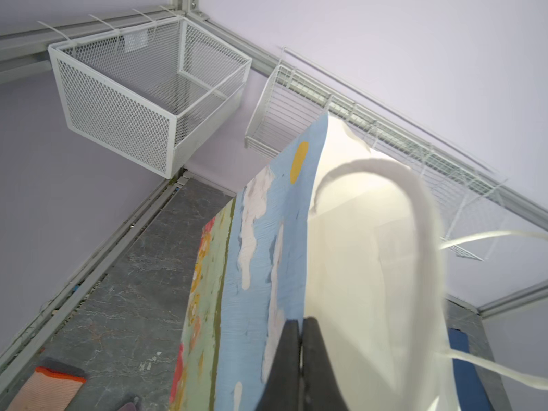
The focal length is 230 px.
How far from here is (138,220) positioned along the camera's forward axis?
63.2 centimetres

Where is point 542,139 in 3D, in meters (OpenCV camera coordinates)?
(0.557, -0.127, 0.424)

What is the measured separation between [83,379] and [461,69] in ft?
2.687

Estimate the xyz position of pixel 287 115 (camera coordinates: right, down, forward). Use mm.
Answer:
(35, -203, 553)

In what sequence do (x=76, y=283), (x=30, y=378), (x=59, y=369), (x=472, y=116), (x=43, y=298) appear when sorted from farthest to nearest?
(x=76, y=283), (x=43, y=298), (x=472, y=116), (x=59, y=369), (x=30, y=378)

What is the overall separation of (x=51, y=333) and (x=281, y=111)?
59.2 cm

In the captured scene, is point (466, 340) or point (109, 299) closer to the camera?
point (109, 299)

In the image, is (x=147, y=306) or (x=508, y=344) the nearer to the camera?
(x=147, y=306)

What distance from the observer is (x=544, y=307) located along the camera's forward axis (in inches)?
25.61

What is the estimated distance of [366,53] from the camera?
0.429 metres

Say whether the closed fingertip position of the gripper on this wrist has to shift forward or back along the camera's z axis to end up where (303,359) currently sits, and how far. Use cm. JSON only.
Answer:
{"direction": "back", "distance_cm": 2.3}

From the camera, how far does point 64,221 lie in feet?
1.492

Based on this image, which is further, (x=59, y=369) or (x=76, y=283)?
(x=76, y=283)

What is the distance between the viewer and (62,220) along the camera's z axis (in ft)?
1.469

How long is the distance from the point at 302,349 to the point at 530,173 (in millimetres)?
705

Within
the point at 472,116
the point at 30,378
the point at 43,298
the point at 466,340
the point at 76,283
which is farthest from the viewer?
the point at 466,340

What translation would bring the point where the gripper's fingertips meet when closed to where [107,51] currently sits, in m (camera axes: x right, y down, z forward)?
(-0.232, -0.245, 0.240)

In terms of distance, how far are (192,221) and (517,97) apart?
76.2 centimetres

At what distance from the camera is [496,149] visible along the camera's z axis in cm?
46.1

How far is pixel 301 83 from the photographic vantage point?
485mm

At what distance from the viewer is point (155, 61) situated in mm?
429

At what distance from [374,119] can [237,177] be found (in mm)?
422

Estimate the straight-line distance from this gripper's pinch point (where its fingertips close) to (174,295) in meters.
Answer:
0.499

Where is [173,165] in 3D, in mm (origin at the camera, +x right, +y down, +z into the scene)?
(-139, -53, 341)

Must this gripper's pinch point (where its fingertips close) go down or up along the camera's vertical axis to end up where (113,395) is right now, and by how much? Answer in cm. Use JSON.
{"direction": "down", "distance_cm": 23.9}

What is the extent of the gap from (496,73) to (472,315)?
0.775m

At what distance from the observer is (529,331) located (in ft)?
2.179
